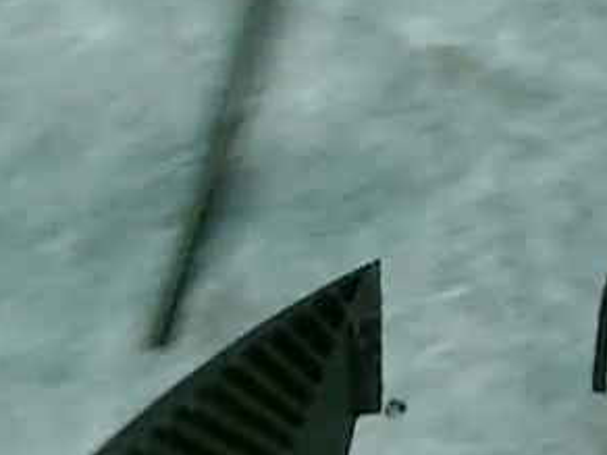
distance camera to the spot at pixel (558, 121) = 14.7 centimetres
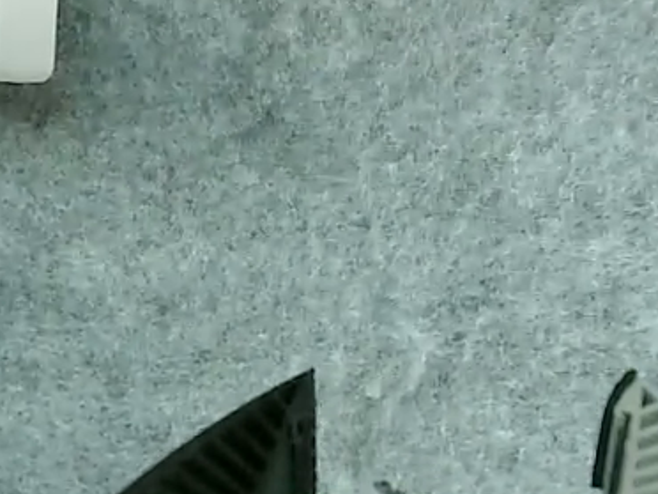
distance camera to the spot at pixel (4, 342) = 19.0 centimetres
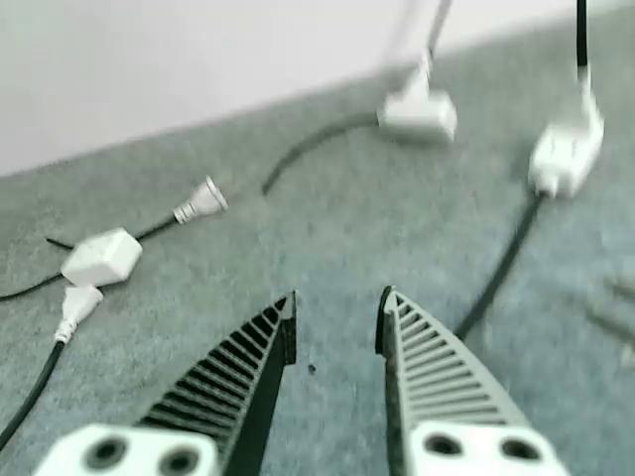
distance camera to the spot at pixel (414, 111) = 35.2 centimetres
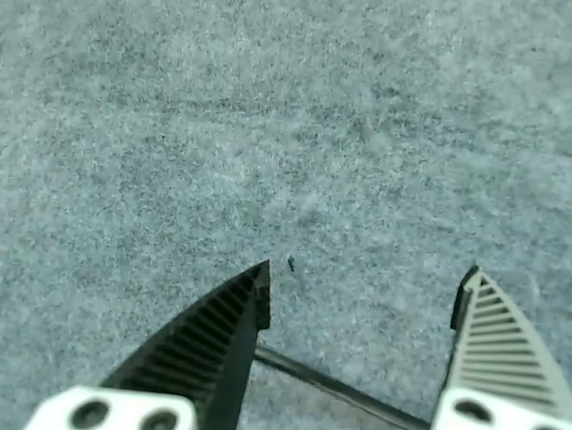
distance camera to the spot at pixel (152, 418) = 7.4 centimetres
